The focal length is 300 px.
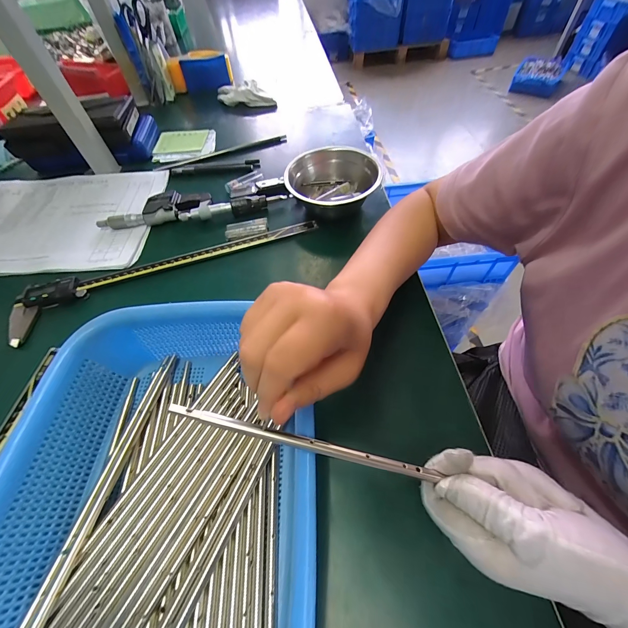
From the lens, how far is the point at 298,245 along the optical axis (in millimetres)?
397

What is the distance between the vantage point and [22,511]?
224 millimetres

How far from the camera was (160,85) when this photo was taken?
612mm

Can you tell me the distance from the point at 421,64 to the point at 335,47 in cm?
67.1

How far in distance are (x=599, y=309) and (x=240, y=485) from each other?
27.9 centimetres

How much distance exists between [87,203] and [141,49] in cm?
36.0

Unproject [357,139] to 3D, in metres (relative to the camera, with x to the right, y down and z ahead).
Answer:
(0.079, -0.318, 0.542)

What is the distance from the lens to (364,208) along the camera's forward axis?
419 millimetres

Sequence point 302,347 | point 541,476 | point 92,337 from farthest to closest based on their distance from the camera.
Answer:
point 92,337
point 541,476
point 302,347

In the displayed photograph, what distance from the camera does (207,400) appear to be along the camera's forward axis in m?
0.270

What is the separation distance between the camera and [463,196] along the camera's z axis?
260mm

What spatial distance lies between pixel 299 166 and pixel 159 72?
17.21 inches

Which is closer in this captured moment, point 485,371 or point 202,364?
point 202,364

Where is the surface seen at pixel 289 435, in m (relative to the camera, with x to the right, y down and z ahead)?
(-0.015, 0.076, 0.186)

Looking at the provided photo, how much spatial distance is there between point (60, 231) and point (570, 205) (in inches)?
23.04

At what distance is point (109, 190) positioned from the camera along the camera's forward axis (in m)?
0.475

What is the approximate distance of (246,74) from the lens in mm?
1980

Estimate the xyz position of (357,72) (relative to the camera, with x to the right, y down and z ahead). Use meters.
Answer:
(0.312, -1.718, 2.123)

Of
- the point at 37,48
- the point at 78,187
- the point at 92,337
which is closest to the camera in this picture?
the point at 92,337

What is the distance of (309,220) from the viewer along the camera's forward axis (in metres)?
0.412

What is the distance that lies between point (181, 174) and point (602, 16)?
2543mm

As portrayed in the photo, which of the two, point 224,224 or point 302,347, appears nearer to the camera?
point 302,347

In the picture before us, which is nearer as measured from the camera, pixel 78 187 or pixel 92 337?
pixel 92 337
